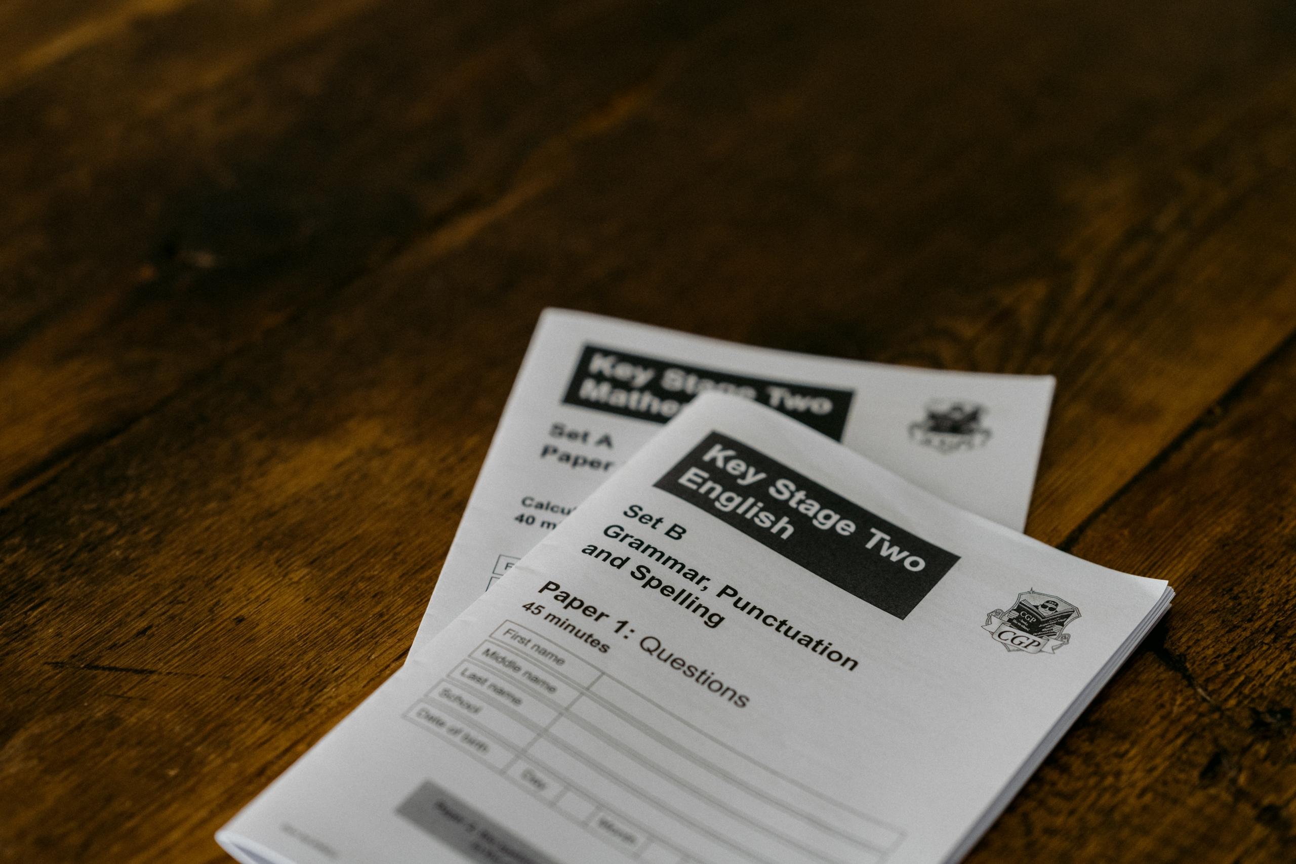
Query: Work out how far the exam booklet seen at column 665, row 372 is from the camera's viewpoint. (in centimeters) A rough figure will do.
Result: 70 cm
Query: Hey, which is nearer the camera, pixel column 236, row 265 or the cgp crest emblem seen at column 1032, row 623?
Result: the cgp crest emblem seen at column 1032, row 623
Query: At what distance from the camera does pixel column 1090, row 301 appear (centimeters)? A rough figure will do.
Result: 73 cm
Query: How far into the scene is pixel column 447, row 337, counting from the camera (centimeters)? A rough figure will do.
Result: 72 cm
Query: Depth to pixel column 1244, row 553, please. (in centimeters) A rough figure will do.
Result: 62 cm
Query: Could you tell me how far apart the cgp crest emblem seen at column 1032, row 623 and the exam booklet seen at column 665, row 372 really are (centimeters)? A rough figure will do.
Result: 20 cm
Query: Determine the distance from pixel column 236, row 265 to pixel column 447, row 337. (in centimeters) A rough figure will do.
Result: 11 cm
